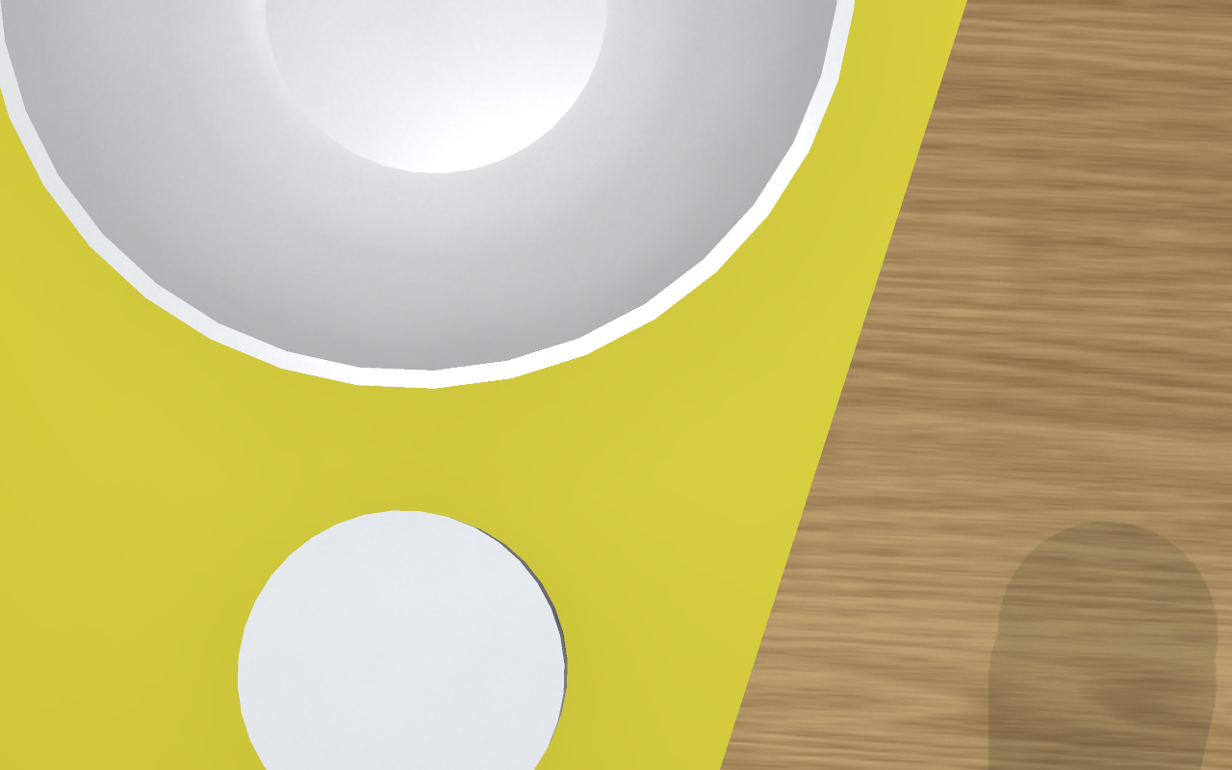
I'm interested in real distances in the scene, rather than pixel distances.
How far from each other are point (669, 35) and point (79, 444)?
0.435 feet

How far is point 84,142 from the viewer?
0.414 m

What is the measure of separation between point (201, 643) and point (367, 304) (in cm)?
7.1

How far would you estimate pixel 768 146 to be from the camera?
41.1 centimetres

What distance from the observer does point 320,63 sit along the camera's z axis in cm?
44.3

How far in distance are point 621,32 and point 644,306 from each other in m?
0.067

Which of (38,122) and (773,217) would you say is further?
(773,217)

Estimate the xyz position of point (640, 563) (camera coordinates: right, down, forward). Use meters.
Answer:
(0.005, 0.033, 0.439)

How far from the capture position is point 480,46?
44.3 cm

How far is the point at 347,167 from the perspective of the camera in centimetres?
44.1

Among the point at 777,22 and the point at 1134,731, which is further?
the point at 1134,731

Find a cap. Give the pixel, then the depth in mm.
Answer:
(402,652), 418 mm

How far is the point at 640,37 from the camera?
44.2cm

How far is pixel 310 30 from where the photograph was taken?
0.444 meters

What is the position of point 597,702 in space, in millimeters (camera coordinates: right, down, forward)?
(-3, 58, 437)

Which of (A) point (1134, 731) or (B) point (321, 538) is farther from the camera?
(A) point (1134, 731)

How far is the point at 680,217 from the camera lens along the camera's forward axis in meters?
0.419

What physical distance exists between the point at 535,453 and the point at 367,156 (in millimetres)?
63
